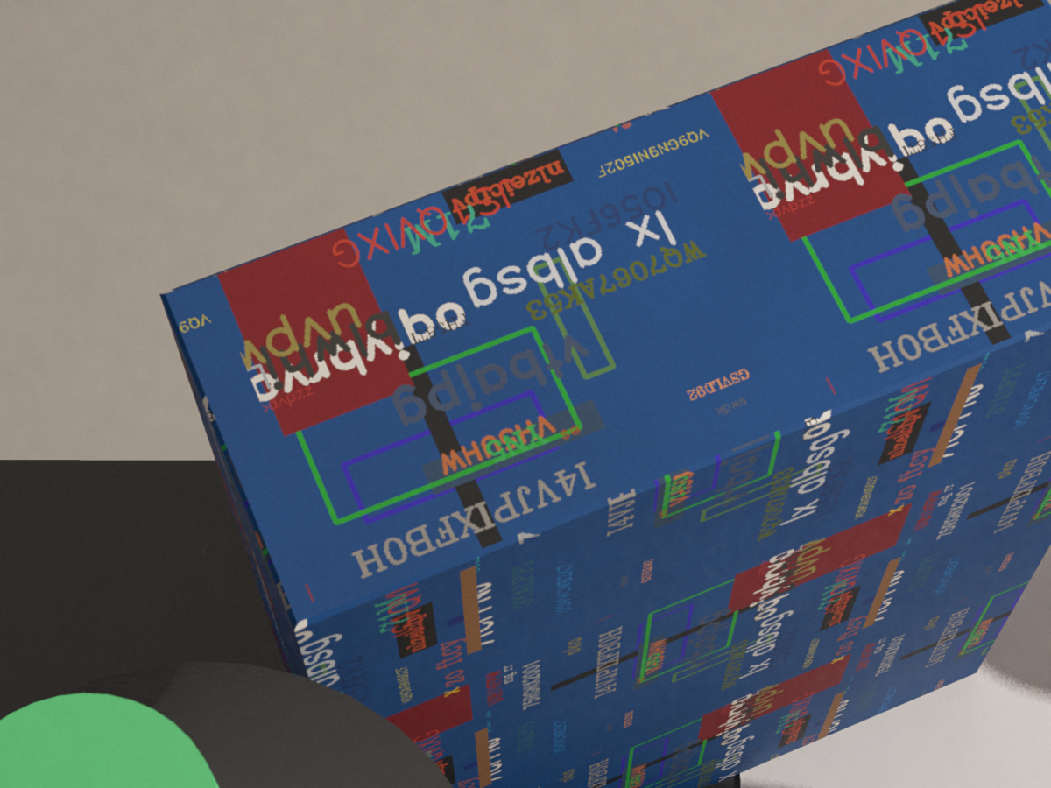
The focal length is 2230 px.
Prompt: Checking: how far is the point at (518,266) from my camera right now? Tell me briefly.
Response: Its depth is about 36.0 centimeters.

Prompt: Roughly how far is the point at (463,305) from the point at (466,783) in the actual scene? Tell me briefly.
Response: ~13.1 centimeters

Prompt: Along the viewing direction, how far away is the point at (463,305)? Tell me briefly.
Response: 35.7 centimeters or so.

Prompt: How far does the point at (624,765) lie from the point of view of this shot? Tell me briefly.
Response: About 49.1 centimeters.

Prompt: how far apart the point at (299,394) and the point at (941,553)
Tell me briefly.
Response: Around 15.5 centimeters.

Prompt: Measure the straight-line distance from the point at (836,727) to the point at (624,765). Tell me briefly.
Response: Approximately 7.6 centimeters.

